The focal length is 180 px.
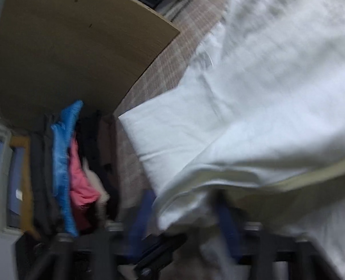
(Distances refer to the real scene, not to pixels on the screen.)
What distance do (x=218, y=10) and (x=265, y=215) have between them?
1.042ft

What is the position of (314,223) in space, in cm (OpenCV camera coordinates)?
(11.3, 6.6, 9.4)

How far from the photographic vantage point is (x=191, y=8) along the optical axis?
0.303 meters

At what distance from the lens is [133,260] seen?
0.061 meters

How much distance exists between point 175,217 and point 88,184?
25.7 centimetres

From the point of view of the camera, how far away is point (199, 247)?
0.176 m

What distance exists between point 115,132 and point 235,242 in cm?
40.8

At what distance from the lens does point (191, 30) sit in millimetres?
286

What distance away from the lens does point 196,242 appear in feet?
0.590

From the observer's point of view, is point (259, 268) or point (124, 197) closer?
point (259, 268)

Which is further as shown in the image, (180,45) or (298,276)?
(180,45)

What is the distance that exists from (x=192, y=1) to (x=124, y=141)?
0.364m

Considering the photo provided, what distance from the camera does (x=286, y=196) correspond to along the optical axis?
0.120 meters

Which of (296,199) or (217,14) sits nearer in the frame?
(296,199)

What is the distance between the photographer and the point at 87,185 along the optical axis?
11.80 inches

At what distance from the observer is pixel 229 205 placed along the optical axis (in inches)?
3.50

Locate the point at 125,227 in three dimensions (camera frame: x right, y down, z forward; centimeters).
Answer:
(-2.4, 4.3, 7.6)
